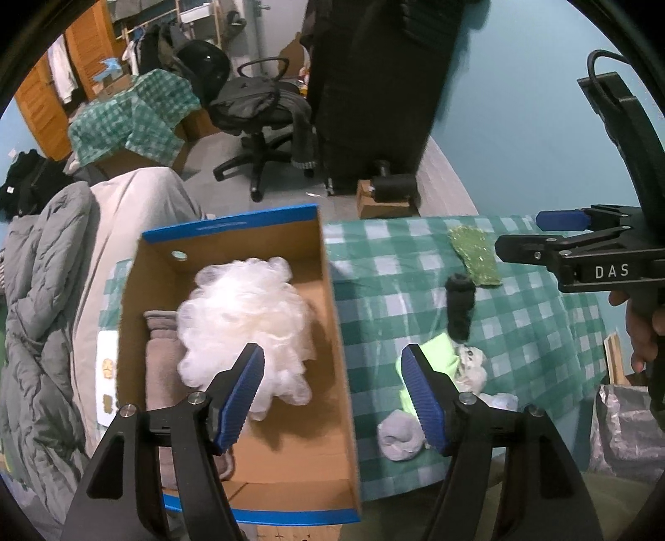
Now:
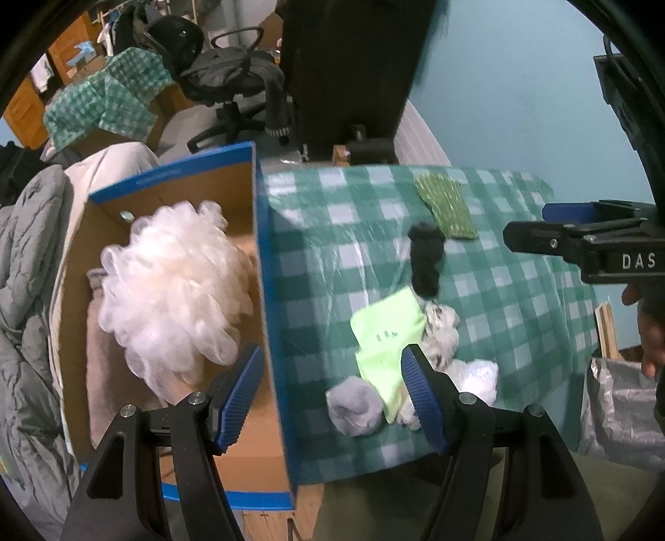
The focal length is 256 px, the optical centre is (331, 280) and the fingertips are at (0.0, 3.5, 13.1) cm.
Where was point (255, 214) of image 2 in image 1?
[327, 275]
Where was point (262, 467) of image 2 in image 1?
[327, 489]
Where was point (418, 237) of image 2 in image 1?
[455, 289]
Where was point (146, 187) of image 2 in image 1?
[208, 234]
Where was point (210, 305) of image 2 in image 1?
[290, 356]
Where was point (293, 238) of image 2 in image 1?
[345, 288]
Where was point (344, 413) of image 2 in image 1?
[392, 441]
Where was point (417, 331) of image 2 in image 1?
[451, 370]
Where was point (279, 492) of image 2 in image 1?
[345, 508]
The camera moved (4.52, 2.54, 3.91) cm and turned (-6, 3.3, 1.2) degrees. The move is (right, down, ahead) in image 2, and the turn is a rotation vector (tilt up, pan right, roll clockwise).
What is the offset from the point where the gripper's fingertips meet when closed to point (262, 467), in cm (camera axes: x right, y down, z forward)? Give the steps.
Same point in image 1: (327, 489)
Lens distortion: too large to triangulate
Estimated depth ≈ 19.6 cm
Right of the camera ≈ -6.8 cm
Down from the camera ≈ 18.4 cm
From the fingertips = (right, down, depth) − fingertips = (-6.8, 18.4, 19.6) − (0.0, 3.5, 13.1) = (-6.8, 14.9, 6.5) cm
Would closing now pinch that exact spot? no
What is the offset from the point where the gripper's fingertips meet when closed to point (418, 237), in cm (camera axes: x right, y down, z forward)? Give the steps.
Same point in image 1: (455, 289)
Lens distortion: too large to triangulate
Estimated depth ≈ 28.2 cm
Right of the camera ≈ 10.2 cm
Down from the camera ≈ -5.0 cm
From the fingertips = (right, down, depth) − fingertips = (10.2, -5.0, 28.2) − (0.0, 3.5, 13.1) = (10.2, -8.5, 15.1) cm
Would closing now pinch that exact spot? no
